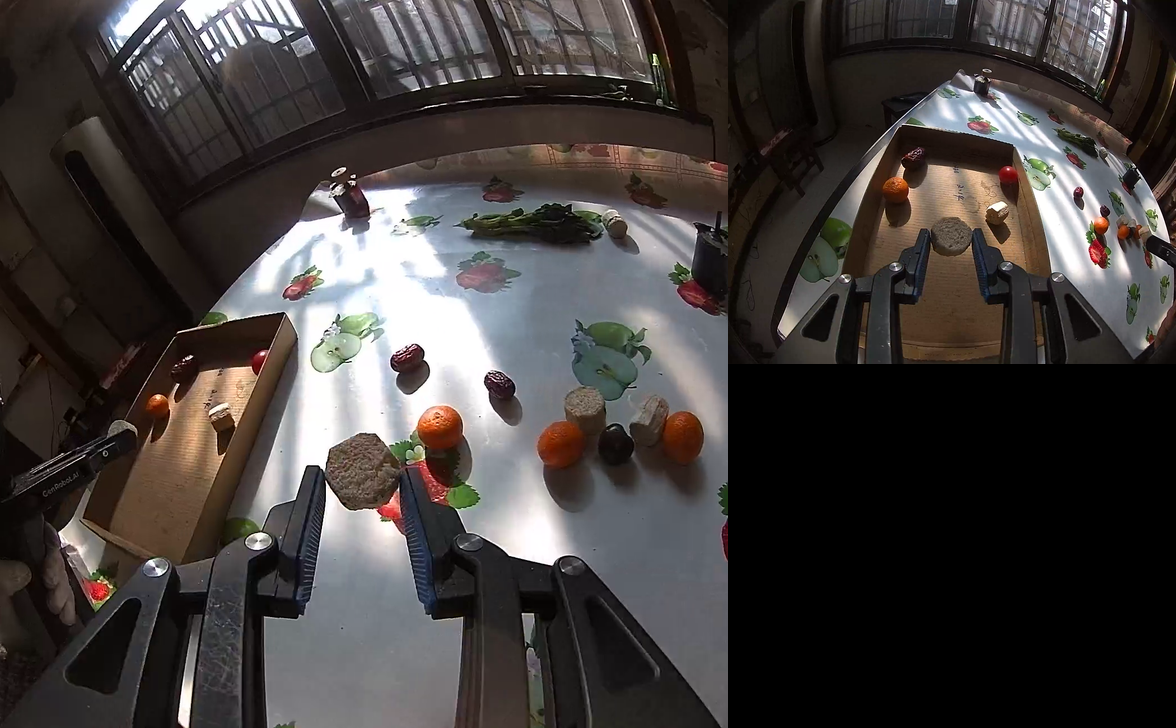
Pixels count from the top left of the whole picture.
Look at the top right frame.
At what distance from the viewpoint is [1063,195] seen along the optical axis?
0.273m

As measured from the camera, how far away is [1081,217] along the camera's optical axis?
24.5 centimetres

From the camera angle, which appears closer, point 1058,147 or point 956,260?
point 956,260

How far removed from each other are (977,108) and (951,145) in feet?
0.794

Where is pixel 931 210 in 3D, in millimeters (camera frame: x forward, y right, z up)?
(219, -26, -28)

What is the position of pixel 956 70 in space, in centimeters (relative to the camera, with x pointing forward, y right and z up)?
(106.3, 3.8, 87.5)

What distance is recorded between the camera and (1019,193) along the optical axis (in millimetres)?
243

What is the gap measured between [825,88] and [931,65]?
3.584 ft

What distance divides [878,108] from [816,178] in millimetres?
877

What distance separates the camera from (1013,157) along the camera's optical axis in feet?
0.917

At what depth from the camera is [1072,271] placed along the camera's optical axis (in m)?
0.182

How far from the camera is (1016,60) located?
966 millimetres

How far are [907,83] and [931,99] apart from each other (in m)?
1.066

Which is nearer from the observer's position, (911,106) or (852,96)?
(911,106)

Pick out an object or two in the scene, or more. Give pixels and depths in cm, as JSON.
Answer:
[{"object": "red date", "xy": [914, 157], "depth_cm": 23.7}, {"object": "mandarin", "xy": [896, 190], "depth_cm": 19.8}, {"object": "round grey-brown chunk", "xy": [951, 235], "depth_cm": 10.9}, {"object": "cardboard box", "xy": [1029, 193], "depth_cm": 22.3}, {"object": "cherry tomato", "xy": [1007, 175], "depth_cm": 25.1}, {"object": "pale chunk", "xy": [996, 212], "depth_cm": 20.3}]

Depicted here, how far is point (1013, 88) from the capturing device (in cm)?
56.1

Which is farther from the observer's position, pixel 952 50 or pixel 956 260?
pixel 952 50

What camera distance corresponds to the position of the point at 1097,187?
12.10 inches
